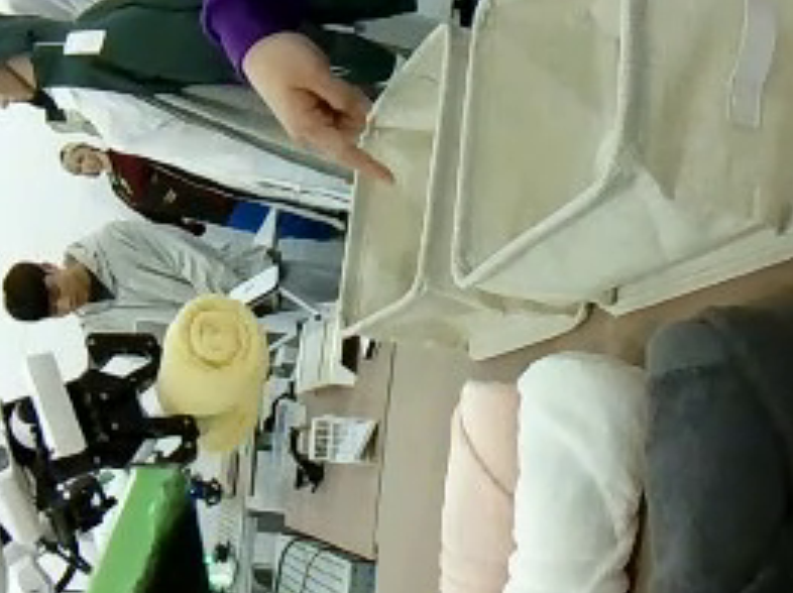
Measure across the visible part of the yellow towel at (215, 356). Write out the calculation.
Physical span ~ 11.3 cm
Edges: (200, 437), (227, 300)
Span in pixels = sqrt((227 - 200)**2 + (437 - 300)**2) = 140 px
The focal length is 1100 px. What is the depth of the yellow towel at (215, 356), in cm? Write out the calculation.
Distance = focal length * physical span / span in pixels = 1100 * 11.3 / 140 = 88.8 cm
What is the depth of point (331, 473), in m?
2.590
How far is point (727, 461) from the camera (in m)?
0.489
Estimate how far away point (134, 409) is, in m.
0.817
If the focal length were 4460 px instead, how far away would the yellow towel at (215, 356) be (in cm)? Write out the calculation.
Distance = focal length * physical span / span in pixels = 4460 * 11.3 / 140 = 360.0 cm
